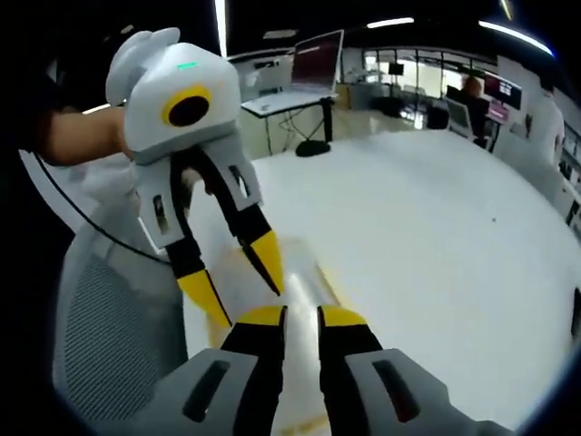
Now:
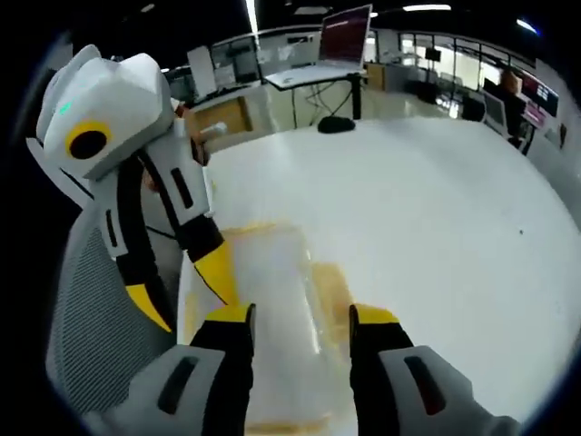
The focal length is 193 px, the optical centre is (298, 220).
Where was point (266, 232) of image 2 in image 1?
hidden
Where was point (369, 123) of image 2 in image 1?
[342, 143]
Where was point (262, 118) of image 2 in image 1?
hidden
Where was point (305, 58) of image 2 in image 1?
[272, 83]
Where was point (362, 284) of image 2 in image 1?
[365, 282]
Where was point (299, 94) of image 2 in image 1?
[272, 120]
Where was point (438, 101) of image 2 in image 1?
[402, 114]
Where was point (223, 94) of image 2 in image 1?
hidden
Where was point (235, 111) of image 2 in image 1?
hidden
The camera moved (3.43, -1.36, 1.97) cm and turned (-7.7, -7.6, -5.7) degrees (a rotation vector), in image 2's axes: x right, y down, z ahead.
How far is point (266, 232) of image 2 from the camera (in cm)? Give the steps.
Match in image 1: hidden, so can't triangulate
Estimated depth ≈ 26.3 cm
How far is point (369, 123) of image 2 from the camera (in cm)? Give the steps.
Match in image 1: (342, 143)
Lens distortion: too large to triangulate
Estimated depth ≈ 47.6 cm
